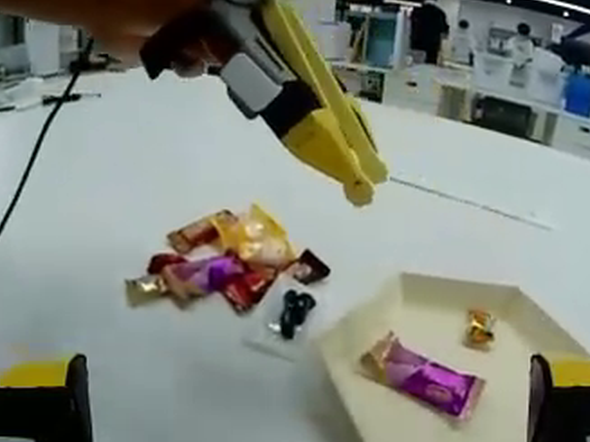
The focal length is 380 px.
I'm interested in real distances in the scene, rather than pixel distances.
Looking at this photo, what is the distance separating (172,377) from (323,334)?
11.1 cm

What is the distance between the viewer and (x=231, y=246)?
36.7cm

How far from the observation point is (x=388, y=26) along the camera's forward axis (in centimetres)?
229.0

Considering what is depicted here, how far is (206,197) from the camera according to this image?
500 millimetres

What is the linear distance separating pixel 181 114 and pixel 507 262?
0.810 meters

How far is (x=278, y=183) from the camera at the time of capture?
0.558 m

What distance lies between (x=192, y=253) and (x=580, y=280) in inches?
17.46

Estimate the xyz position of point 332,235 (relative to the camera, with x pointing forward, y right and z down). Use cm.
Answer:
(43.5, 4.3, 1.7)

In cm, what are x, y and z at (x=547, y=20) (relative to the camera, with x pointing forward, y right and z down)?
(482.9, 435.6, -338.6)

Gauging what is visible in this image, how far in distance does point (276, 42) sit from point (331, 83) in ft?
0.149

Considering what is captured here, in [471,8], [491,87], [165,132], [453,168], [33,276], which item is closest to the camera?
[33,276]

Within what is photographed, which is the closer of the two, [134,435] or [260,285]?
[134,435]

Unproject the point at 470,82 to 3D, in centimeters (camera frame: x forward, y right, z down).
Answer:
(226.2, 118.3, -92.7)

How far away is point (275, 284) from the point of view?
32.9cm

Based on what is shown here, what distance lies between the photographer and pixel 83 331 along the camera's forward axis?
0.876ft

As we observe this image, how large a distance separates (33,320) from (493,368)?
378 mm

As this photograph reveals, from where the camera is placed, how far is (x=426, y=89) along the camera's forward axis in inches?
89.74

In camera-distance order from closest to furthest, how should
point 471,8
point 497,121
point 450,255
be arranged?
point 450,255 < point 497,121 < point 471,8

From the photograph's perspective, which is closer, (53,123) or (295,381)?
(295,381)

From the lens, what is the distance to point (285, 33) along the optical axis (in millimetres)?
210

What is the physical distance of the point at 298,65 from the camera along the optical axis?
21.6 cm

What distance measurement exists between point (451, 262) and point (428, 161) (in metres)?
0.354

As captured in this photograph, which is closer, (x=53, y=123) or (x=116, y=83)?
(x=53, y=123)
